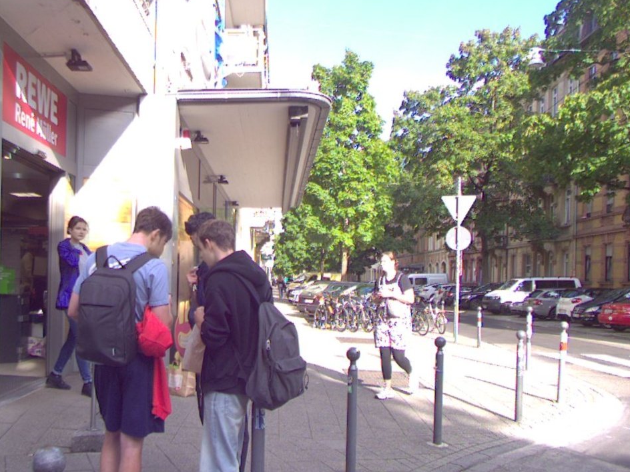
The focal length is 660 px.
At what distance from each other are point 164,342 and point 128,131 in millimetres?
5375

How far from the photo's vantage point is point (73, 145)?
7576mm

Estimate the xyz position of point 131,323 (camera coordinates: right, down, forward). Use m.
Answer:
(-0.90, 0.41, 3.15)

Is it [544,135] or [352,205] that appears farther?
[352,205]

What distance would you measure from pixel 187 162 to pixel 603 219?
3703 centimetres

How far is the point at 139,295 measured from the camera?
3289mm

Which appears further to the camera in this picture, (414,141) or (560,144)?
(414,141)

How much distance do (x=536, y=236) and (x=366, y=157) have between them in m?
22.9

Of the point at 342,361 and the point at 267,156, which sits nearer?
the point at 342,361

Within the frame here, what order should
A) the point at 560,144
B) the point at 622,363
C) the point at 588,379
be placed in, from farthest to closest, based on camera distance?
the point at 560,144, the point at 622,363, the point at 588,379

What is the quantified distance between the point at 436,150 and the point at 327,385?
4109cm

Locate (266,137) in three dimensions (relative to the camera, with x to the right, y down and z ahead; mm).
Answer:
(-807, -1528, 10781)

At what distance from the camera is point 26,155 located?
6411mm

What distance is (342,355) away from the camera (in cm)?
1220

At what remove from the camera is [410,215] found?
43056mm

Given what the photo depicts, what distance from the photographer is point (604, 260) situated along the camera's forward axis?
41.9 meters

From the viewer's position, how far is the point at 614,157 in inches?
924

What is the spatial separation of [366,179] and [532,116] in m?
9.73

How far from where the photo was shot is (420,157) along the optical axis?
1752 inches

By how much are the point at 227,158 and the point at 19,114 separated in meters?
6.82

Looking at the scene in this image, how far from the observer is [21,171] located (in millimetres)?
8013

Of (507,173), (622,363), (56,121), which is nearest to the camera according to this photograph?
(56,121)

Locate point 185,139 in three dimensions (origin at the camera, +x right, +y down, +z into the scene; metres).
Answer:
(-1.76, -1.28, 8.94)
